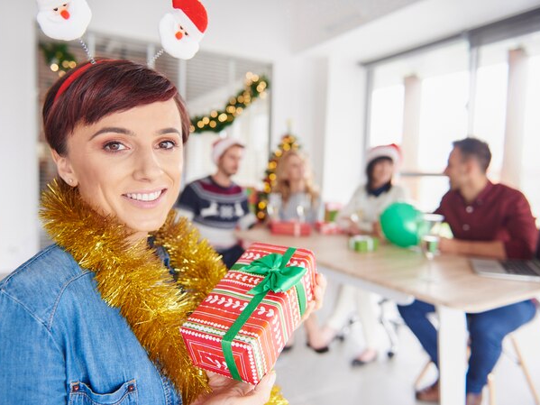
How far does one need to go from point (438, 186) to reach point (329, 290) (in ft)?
10.1

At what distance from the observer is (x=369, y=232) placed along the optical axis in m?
2.74

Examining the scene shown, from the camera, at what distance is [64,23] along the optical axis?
0.71m

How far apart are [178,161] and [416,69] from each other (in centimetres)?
558

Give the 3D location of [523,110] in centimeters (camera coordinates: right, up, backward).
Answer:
(271, 98, -419)

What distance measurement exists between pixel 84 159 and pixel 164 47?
0.29 m

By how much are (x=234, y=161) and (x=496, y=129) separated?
3125mm

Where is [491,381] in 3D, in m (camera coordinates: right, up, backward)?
(1.05, -0.85, -1.86)

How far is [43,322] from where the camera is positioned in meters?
0.60

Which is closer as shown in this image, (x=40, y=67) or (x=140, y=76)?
(x=140, y=76)

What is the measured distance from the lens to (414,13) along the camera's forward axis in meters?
4.04

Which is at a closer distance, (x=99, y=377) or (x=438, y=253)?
(x=99, y=377)

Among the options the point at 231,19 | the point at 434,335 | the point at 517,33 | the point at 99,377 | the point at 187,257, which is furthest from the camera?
the point at 231,19

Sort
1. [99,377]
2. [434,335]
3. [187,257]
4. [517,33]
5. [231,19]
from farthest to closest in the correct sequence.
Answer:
[231,19], [517,33], [434,335], [187,257], [99,377]

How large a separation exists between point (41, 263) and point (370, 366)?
234 centimetres

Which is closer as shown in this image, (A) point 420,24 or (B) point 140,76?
(B) point 140,76

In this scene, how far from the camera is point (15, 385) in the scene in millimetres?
576

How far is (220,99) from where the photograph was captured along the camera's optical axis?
5.28 meters

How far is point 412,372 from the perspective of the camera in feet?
8.01

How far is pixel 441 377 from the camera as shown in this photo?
1.49 metres

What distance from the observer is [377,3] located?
13.9ft

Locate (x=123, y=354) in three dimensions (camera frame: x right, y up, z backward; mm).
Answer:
(-258, -266, -685)

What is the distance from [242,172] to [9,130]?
293 centimetres
